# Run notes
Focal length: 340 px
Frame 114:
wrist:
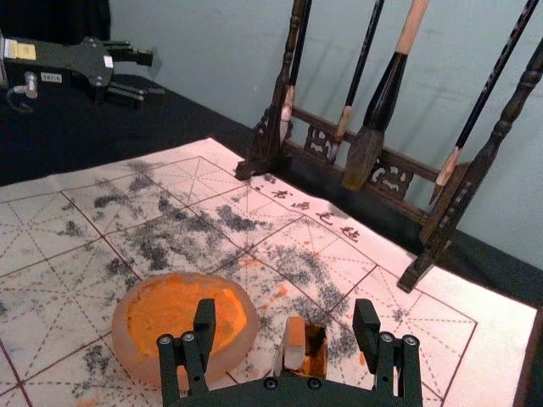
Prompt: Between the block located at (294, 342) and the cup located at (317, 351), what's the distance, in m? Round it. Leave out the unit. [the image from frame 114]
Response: 0.05

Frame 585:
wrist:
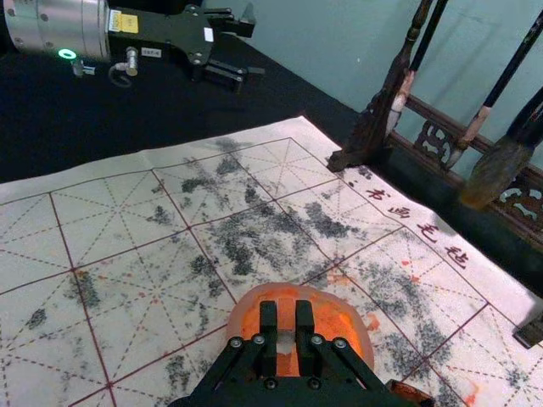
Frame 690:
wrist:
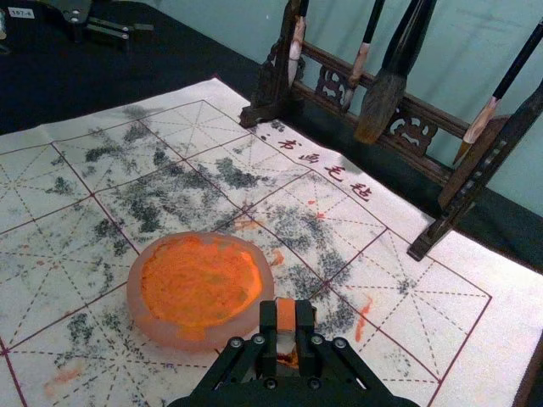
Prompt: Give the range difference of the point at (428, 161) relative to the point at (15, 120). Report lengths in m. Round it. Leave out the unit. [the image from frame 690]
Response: -0.06

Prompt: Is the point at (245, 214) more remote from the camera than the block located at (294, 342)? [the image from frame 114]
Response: Yes

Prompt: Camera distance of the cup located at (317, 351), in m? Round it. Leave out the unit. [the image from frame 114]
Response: 0.23

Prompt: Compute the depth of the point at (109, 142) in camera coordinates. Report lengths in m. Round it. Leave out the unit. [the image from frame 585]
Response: 0.40

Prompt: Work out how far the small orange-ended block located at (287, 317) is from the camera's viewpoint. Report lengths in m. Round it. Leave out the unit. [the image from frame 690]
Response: 0.15

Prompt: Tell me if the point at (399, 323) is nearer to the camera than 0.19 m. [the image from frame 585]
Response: No

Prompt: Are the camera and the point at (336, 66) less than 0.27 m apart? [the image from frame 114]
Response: No

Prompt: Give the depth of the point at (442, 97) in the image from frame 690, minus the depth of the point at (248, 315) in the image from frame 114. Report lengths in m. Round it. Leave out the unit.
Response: 0.14

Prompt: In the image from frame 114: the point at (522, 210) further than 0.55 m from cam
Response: No

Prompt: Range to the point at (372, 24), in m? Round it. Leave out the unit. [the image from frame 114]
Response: 0.32

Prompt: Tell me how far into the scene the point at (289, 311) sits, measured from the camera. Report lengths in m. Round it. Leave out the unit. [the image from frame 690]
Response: 0.15

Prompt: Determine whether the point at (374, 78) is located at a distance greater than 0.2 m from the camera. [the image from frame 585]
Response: Yes

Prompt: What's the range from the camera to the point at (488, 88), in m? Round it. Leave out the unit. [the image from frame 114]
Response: 0.27

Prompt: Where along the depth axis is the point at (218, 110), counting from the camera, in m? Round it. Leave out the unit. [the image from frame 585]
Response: 0.50

